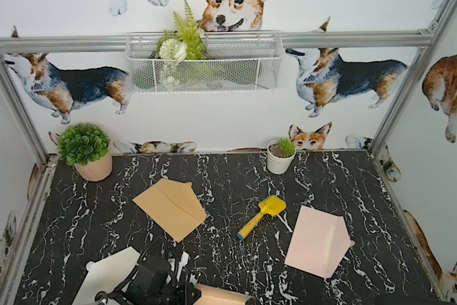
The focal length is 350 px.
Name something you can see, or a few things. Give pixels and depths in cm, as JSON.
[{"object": "brown kraft envelope", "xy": [175, 205], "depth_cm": 109.1}, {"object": "yellow toy shovel", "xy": [273, 205], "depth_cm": 108.9}, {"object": "green plant pink pot", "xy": [85, 148], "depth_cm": 103.8}, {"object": "small plant white pot", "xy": [281, 150], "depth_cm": 112.5}]
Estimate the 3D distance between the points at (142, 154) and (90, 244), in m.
0.39
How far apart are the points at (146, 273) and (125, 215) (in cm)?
41.2
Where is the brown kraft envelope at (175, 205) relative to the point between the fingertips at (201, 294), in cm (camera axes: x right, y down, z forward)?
-7.7, -21.2, 21.4
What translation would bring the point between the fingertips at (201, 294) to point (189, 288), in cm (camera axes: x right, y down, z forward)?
-2.7, -4.2, -9.0
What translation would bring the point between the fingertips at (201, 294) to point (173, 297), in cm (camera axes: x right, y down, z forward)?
-6.4, -2.6, -9.9
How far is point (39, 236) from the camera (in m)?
1.03
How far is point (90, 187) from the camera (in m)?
1.16
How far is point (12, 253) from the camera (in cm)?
105.2
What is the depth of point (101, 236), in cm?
103.6
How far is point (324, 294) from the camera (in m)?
0.92
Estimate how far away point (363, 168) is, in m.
1.20
